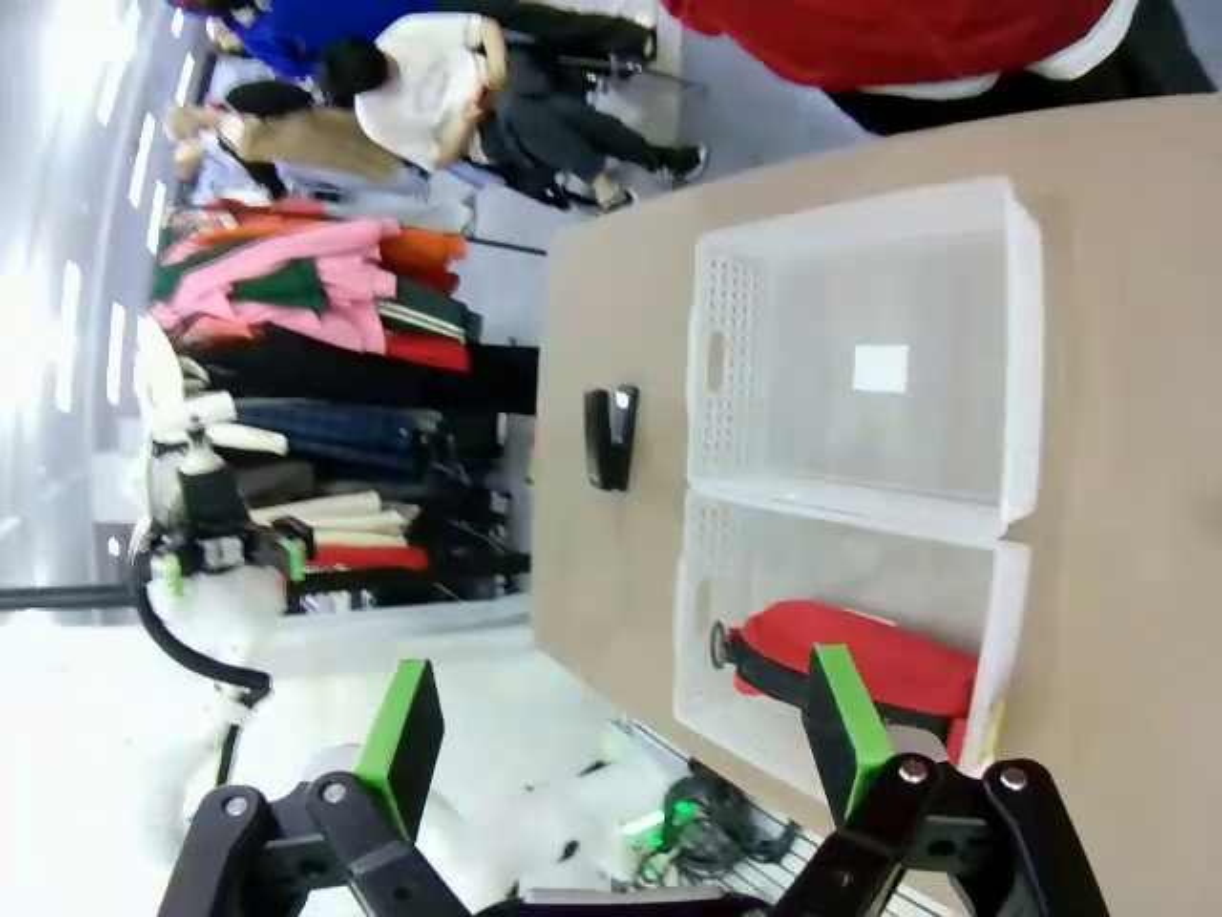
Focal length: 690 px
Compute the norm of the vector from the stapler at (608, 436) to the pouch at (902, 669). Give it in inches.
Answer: 17.1 in
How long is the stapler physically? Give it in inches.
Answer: 4.7 in
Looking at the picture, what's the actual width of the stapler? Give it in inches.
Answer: 2.1 in
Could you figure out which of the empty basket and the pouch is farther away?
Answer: the empty basket
